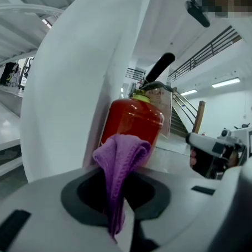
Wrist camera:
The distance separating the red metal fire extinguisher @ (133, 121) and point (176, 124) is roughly 287 centimeters.
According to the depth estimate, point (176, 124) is 252 centimeters from the camera.
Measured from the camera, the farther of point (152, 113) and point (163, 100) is point (163, 100).
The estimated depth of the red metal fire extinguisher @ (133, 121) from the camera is 16 centimeters.
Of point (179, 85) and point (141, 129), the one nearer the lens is point (141, 129).
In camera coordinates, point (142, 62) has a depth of 520 centimeters.
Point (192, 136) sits 14 centimeters from the camera.
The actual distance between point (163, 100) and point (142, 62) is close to 691 centimeters.
